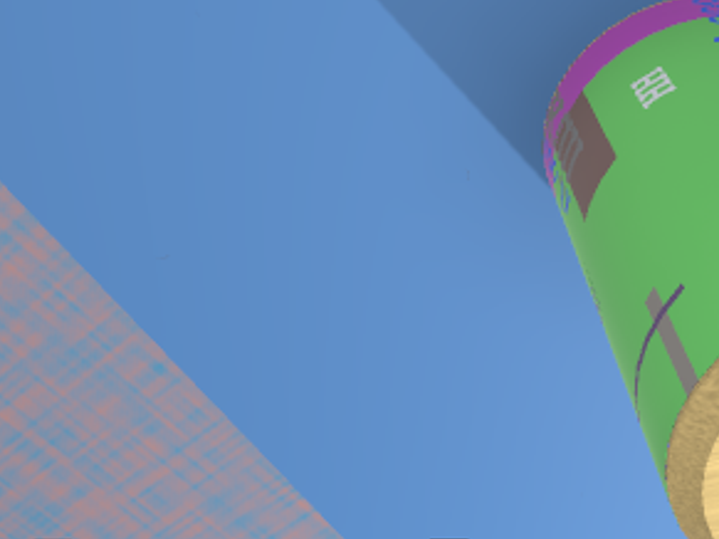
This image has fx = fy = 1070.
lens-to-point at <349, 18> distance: 0.251 metres
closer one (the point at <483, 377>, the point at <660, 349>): The point at <660, 349>
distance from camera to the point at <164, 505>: 0.333 metres
